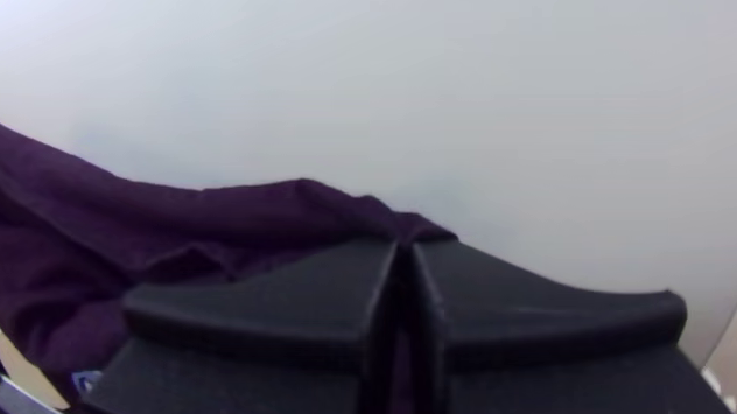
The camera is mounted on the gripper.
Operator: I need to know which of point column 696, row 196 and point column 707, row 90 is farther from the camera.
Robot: Point column 696, row 196.
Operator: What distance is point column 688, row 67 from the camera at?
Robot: 37.7cm.
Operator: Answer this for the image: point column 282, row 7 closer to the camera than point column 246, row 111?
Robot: Yep.
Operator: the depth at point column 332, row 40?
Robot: 44.1cm.
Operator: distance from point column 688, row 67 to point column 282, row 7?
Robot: 53.6cm.
